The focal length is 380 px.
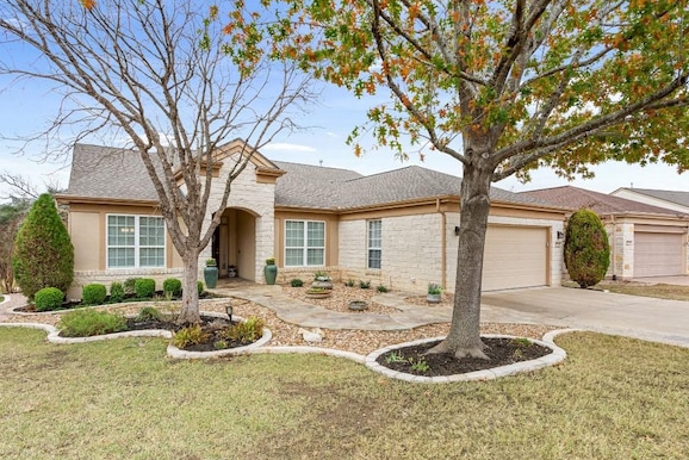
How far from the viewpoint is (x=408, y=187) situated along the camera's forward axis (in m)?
13.8

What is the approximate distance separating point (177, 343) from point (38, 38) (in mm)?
5758

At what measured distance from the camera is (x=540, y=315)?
8.91 meters

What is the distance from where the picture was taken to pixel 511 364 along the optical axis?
5256 mm

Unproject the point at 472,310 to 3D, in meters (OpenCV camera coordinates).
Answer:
(1.89, 1.20, 5.66)

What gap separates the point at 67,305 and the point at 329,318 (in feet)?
23.1

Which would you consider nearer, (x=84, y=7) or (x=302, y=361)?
(x=302, y=361)

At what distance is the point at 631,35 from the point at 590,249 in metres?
11.2

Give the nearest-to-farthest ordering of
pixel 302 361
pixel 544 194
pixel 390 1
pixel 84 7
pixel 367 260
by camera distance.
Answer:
pixel 390 1
pixel 302 361
pixel 84 7
pixel 367 260
pixel 544 194

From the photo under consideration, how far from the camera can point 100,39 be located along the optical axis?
685 centimetres

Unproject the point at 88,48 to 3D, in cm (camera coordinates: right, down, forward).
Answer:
(-454, -322, 667)

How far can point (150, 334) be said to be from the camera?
6799mm

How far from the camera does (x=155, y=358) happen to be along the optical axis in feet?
18.2

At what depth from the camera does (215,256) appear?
51.8 feet

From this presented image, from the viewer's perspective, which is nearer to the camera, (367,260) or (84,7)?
(84,7)

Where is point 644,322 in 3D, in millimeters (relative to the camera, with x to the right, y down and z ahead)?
(6352, 1967, 8217)

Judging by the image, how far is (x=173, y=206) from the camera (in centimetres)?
740

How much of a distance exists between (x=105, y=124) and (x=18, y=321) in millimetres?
4703

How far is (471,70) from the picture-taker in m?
5.69

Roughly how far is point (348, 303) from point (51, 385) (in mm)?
6612

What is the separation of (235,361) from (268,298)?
501cm

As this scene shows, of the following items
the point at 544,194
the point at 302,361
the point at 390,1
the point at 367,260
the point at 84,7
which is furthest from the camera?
the point at 544,194

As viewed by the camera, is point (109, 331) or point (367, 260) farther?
point (367, 260)
